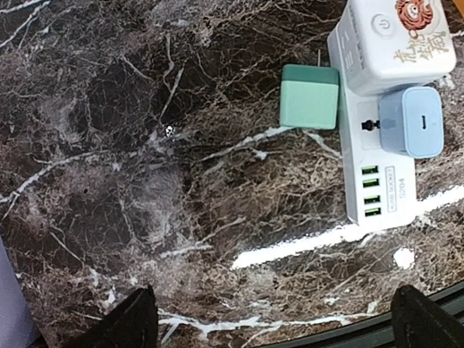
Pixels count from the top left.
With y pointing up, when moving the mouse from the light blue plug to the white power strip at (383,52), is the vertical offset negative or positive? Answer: positive
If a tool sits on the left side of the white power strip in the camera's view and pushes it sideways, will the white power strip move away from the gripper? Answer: yes
